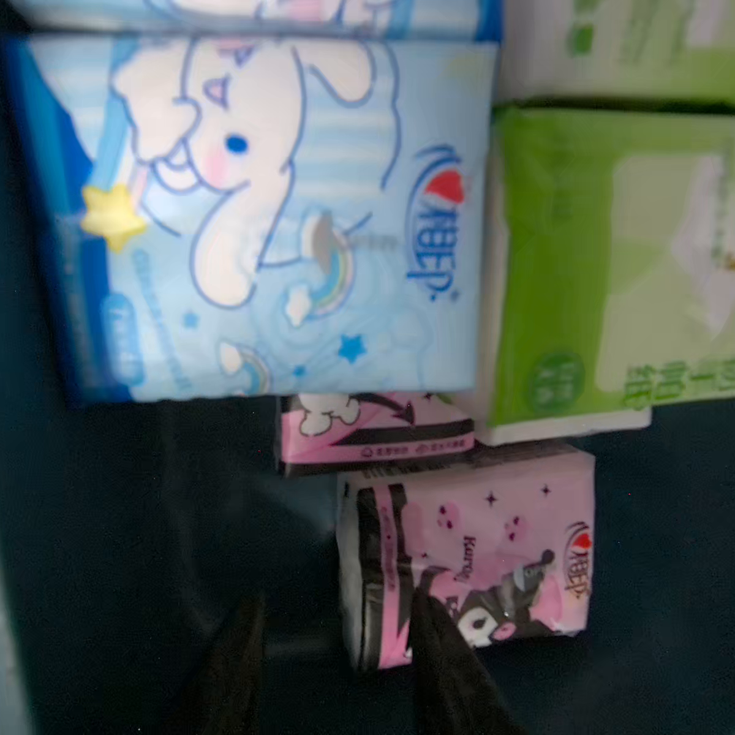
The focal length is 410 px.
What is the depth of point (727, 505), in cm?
10.7
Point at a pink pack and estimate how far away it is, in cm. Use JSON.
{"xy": [479, 534], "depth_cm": 11.3}
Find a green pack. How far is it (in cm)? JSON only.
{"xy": [646, 248], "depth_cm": 7.7}
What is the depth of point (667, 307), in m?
0.081
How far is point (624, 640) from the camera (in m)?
0.120
